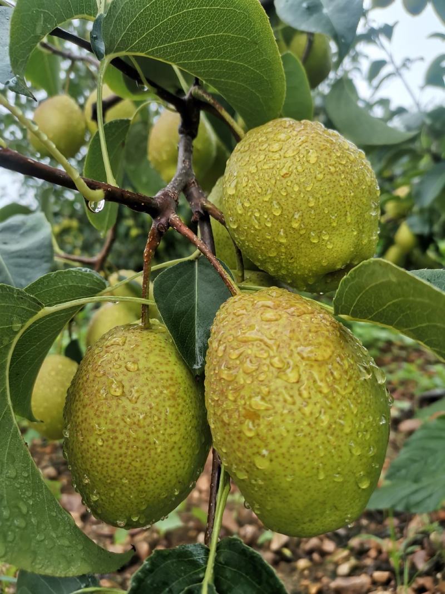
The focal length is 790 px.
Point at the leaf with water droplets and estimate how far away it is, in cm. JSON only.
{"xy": [190, 306], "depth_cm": 33.7}
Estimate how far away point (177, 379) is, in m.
0.319
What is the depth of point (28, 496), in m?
0.289
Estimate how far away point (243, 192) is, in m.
0.330
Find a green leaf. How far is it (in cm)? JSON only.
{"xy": [46, 328], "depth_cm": 33.1}
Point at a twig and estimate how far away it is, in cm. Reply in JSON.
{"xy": [148, 261], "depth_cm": 32.8}
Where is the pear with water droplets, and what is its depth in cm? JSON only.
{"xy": [294, 410], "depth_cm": 28.0}
